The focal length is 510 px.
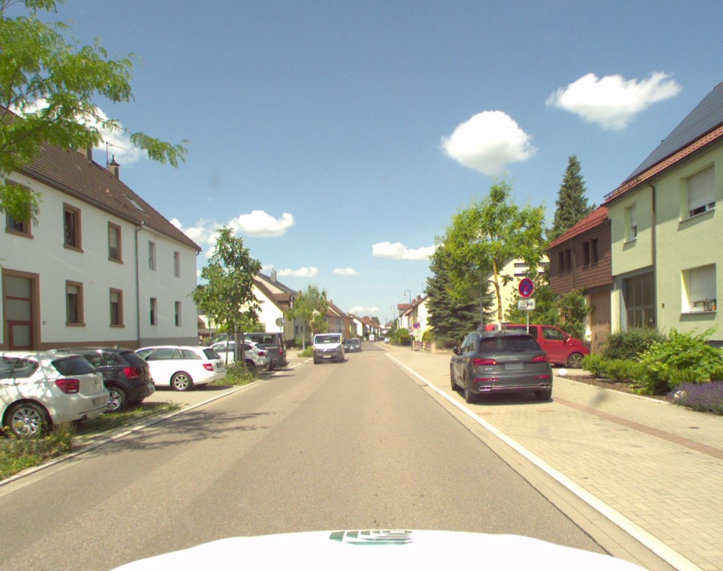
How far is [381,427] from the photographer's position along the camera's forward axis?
28.1ft

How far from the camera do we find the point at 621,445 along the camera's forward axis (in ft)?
21.7

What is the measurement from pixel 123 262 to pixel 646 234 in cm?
2292

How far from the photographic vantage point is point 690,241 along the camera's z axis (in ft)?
53.3

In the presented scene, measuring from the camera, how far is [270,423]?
30.0 ft

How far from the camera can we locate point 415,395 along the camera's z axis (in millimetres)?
13183

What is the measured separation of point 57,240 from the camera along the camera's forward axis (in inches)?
791

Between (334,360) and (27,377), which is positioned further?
(334,360)

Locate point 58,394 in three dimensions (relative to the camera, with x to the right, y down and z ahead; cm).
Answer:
(-501, 180, 836)

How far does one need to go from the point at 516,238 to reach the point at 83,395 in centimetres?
1190

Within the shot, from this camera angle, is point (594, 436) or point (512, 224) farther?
point (512, 224)

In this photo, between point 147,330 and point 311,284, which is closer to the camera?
point 147,330

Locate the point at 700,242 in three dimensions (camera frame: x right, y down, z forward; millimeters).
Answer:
(10322, -1253, 15718)

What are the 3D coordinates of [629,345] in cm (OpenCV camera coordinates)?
(813, 182, 1534)

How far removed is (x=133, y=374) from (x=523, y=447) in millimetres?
8657

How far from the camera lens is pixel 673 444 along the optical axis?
655 cm

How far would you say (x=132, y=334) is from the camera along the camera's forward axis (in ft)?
84.0

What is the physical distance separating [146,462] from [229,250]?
1400 cm

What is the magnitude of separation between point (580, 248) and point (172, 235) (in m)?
22.6

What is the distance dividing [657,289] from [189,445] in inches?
660

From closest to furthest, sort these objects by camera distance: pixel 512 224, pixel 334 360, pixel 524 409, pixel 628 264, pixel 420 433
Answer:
pixel 420 433 → pixel 524 409 → pixel 512 224 → pixel 628 264 → pixel 334 360

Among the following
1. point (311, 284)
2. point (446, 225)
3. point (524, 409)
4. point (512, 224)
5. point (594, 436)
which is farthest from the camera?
point (311, 284)

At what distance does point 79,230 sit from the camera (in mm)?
21660
